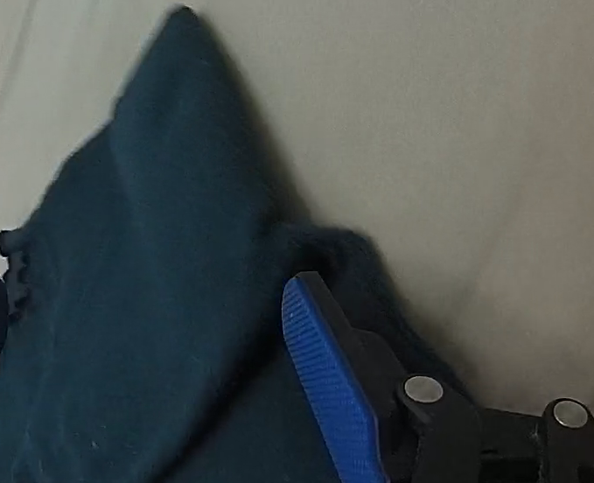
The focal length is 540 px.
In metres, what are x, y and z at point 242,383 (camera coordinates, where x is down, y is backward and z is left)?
(0.050, -0.187, 0.017)

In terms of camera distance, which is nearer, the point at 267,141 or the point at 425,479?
the point at 425,479

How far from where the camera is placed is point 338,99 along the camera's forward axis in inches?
7.29

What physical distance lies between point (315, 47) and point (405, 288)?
0.095m

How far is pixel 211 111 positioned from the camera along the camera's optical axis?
219 mm

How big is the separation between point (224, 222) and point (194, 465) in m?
0.096

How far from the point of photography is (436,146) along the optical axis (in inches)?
6.22

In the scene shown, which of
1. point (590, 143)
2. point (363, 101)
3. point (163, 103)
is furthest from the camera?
point (163, 103)

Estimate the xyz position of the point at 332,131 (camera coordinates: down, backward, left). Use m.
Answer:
(-0.037, -0.186, -0.013)

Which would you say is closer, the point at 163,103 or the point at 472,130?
the point at 472,130

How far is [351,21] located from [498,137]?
0.238 ft

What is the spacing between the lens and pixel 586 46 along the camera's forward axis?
0.400 feet

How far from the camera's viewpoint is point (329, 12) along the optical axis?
189mm

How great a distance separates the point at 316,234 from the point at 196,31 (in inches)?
5.00

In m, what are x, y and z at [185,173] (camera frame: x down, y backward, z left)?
(-0.028, -0.219, 0.046)

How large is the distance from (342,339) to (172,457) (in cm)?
14.0

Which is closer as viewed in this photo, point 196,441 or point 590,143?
point 590,143

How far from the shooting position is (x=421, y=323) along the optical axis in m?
0.155

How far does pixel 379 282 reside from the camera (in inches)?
6.36

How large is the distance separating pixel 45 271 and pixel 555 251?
30.6 centimetres

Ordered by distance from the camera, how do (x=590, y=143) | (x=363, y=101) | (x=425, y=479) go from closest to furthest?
(x=425, y=479) → (x=590, y=143) → (x=363, y=101)

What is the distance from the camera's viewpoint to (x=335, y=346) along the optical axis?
91 millimetres

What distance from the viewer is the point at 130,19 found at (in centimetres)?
30.2
